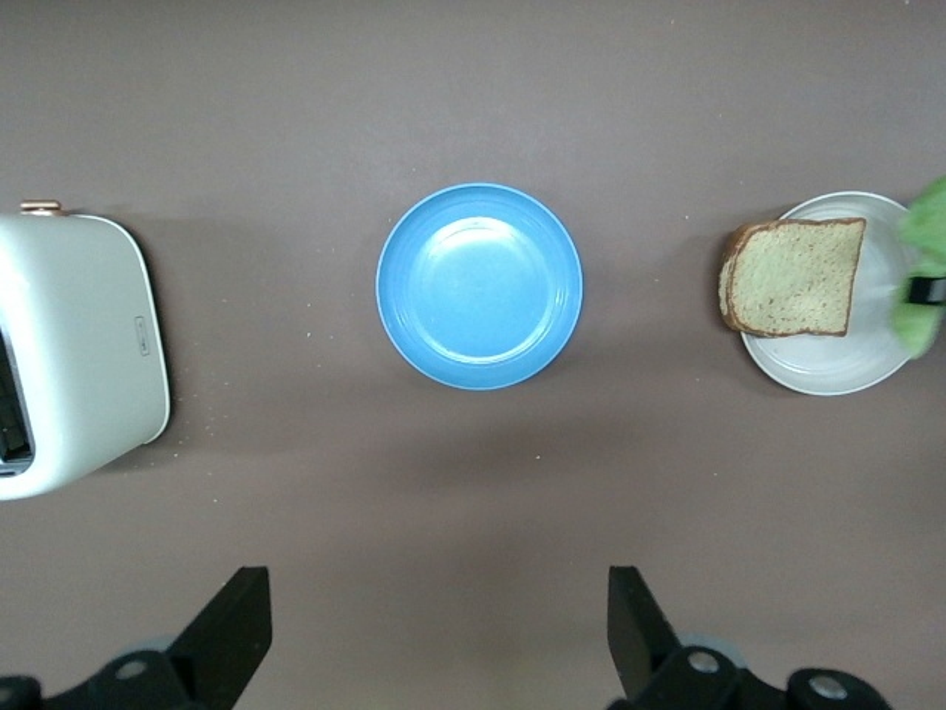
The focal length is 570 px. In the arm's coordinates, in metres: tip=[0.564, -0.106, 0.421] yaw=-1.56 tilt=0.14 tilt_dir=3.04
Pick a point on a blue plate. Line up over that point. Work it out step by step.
Blue plate: at (478, 266)
Going straight down, the gripper lands at: (474, 328)
Offset right in the image ≈ 0.005 m
Offset up in the image ≈ 0.061 m
Image right, in the arm's axes = (cos(yaw), sin(yaw)) = (cos(-1.56), sin(-1.56)) = (0.011, -1.000)
Image up, in the arm's axes = (-sin(yaw), cos(yaw)) = (1.000, 0.011)
Move = offset right * image right + offset up * image up = 0.005 * (0.011, -1.000) + 0.061 * (1.000, 0.011) = (0.061, -0.004) m
New position = tip + move = (0.564, -0.106) + (0.061, -0.004) = (0.625, -0.110) m
Distance to move = sqrt(0.061^2 + (-0.004)^2) = 0.061 m
Lined up before moving (within 0.02 m)? 0.061 >= 0.02, so no
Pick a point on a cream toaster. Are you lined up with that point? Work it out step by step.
Cream toaster: at (83, 373)
Going straight down, the gripper lands at: (474, 328)
Offset right in the image ≈ -0.314 m
Offset up in the image ≈ -0.010 m
Image right, in the arm's axes = (cos(yaw), sin(yaw)) = (cos(-1.56), sin(-1.56)) = (0.011, -1.000)
Image up, in the arm's axes = (-sin(yaw), cos(yaw)) = (1.000, 0.011)
Move = offset right * image right + offset up * image up = -0.314 * (0.011, -1.000) + (-0.010) * (1.000, 0.011) = (-0.013, 0.314) m
New position = tip + move = (0.564, -0.106) + (-0.013, 0.314) = (0.551, 0.208) m
Distance to move = sqrt((-0.013)^2 + 0.314^2) = 0.314 m
Lined up (within 0.02 m)? 0.314 >= 0.02, so no
